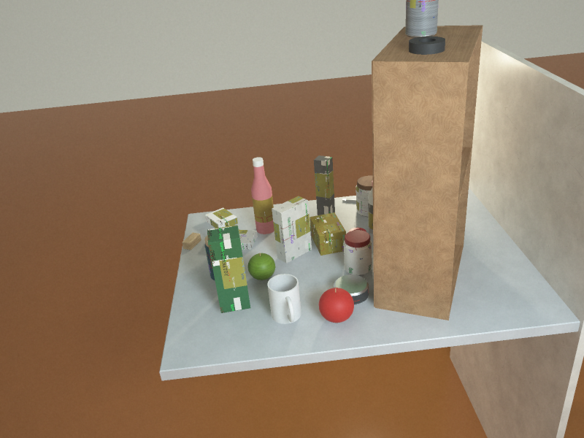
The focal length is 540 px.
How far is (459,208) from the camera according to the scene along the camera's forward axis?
1.43m

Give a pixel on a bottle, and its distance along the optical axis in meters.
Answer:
(262, 198), 1.571 meters

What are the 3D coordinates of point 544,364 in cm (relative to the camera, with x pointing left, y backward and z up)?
(-64.5, -138.8, -37.2)

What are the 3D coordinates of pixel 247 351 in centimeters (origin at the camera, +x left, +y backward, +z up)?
(9.8, -119.9, -29.3)

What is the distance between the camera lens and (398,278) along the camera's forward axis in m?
1.23

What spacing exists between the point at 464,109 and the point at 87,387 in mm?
1912

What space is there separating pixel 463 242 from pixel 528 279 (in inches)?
7.88

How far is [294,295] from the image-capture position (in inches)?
48.82

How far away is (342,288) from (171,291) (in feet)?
5.38

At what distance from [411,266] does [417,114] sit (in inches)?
13.79

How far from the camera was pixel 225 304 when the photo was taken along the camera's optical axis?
1.31 m

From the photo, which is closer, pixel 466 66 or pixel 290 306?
pixel 466 66

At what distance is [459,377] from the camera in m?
2.11

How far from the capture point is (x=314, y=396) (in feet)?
6.86

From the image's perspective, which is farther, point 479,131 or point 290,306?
point 479,131

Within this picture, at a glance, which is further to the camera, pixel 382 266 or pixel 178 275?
pixel 178 275

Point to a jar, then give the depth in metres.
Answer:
(358,252), 1.368 metres

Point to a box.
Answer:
(324, 185)

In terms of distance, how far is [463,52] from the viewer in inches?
39.83

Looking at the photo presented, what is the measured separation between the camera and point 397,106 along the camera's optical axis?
1.03 m
